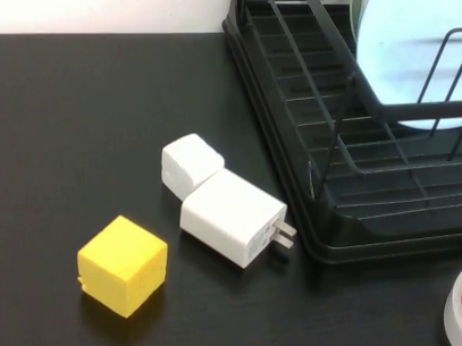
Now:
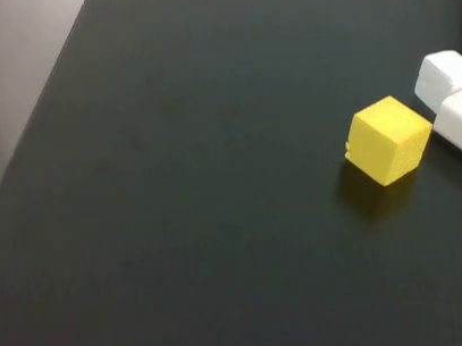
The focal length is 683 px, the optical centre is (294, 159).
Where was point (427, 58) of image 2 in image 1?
[165, 150]
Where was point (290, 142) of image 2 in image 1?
[16, 286]
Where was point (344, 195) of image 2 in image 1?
[80, 344]
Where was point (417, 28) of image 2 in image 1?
[166, 94]
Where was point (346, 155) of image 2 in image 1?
[83, 288]
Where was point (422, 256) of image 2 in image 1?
out of view
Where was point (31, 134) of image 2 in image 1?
out of view
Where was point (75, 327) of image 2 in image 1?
out of view
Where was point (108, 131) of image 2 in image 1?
out of view
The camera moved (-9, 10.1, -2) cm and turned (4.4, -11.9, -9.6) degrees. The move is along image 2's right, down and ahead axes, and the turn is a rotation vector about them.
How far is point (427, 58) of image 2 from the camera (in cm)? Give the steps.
Match in image 1: (165, 150)
Lens distortion: small
Corrected for the turn = (165, 150) rotated by (-4.4, 11.9, 9.6) degrees = (307, 193)
Disparity in y = 193 - 58 = 135 px
Pixels from centre = 193 - 159 = 34 px
Depth = (focal length * move down - pixels from centre * move ahead) / disparity = (683 * 10.1 - 34 * (-2)) / 135 = (6898.3 - (-68)) / 135 = 6966.3 / 135 = 51.6 cm
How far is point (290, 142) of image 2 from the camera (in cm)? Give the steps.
Match in image 1: (16, 286)
Lens distortion: small
Corrected for the turn = (16, 286) rotated by (-4.4, 11.9, 9.6) degrees = (147, 297)
Disparity in y = 297 - 142 = 155 px
Pixels from centre = 297 - 159 = 138 px
Depth = (focal length * move down - pixels from centre * move ahead) / disparity = (683 * 10.1 - 138 * (-2)) / 155 = (6898.3 - (-276)) / 155 = 7174.3 / 155 = 46.3 cm
